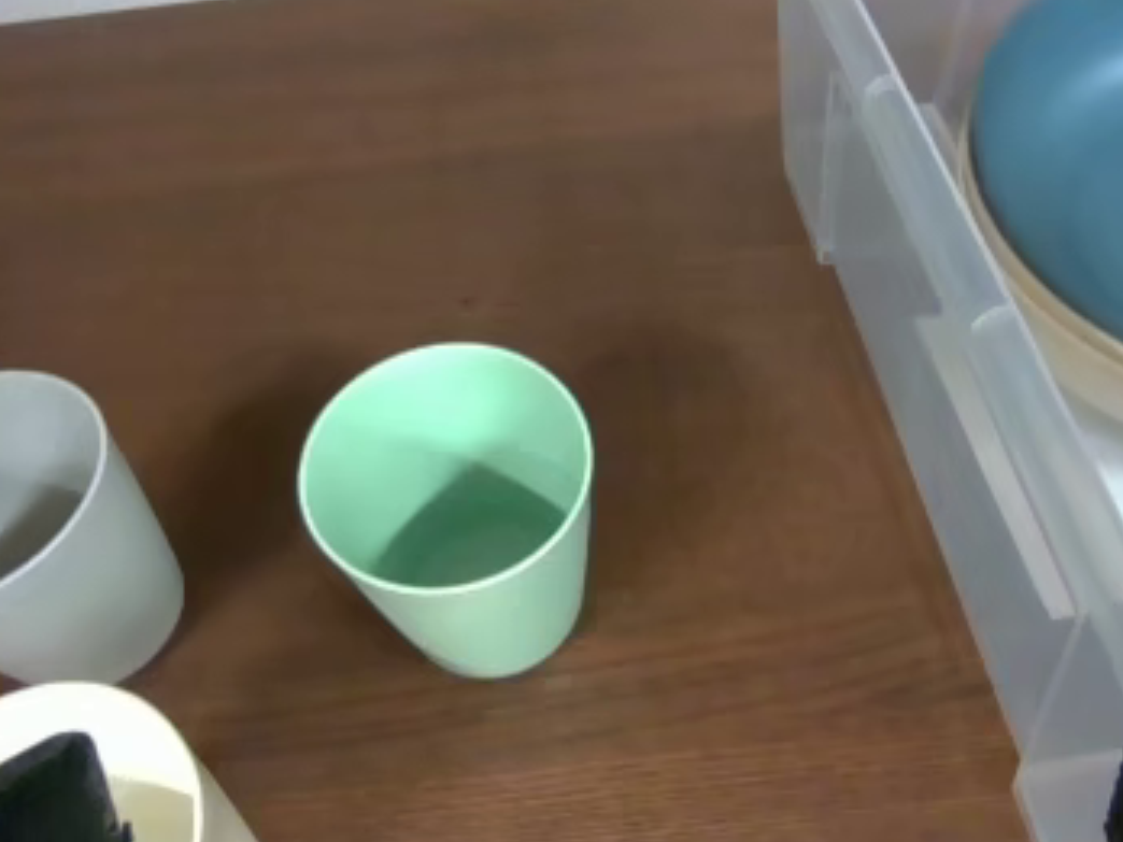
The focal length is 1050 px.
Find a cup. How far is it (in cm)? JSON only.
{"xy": [446, 459], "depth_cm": 32.6}
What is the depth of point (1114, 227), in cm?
38.7
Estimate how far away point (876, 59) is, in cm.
27.8
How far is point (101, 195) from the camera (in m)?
0.470
